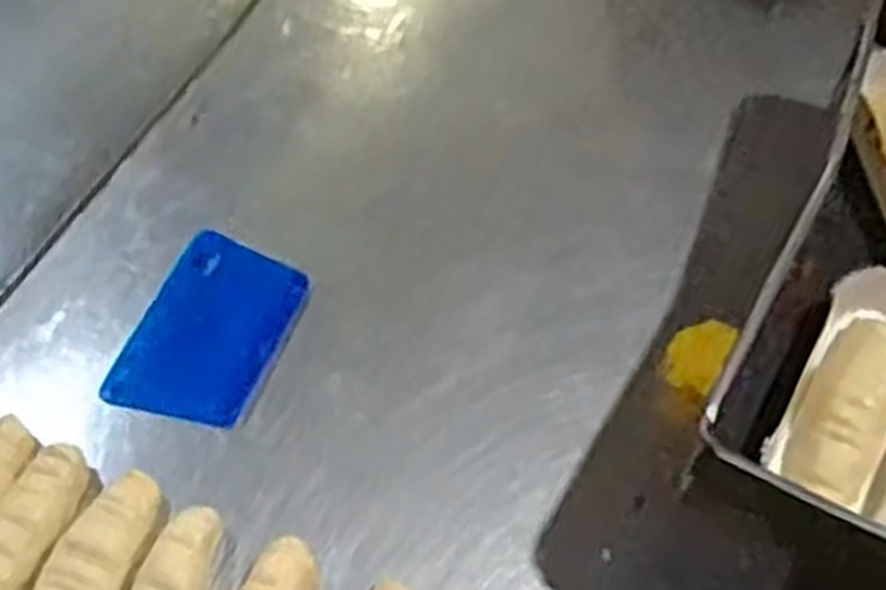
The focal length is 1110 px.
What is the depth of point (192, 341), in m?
0.685
